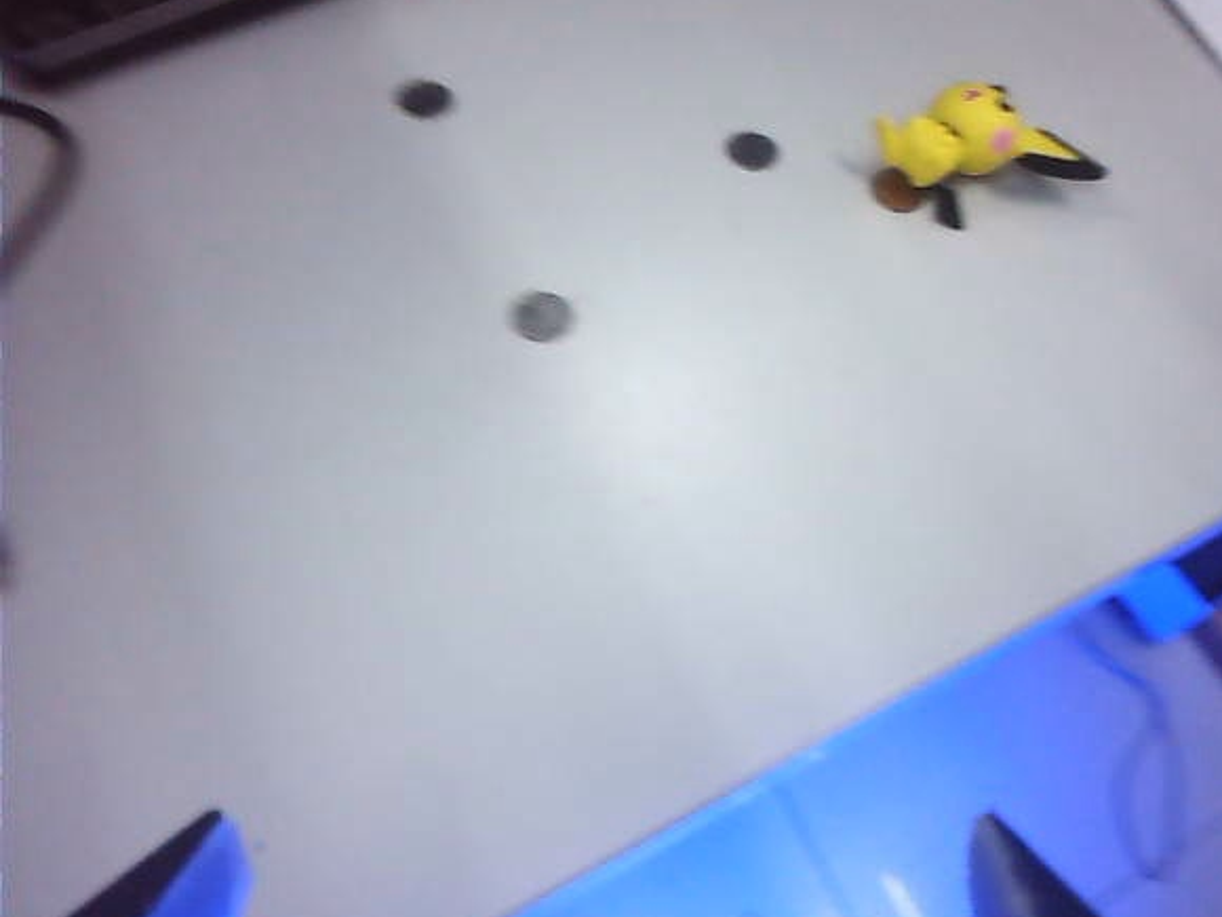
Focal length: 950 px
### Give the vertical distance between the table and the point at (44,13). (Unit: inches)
around 1 inch

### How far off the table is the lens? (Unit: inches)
around 9 inches

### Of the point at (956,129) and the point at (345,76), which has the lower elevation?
the point at (345,76)

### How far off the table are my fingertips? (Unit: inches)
around 5 inches

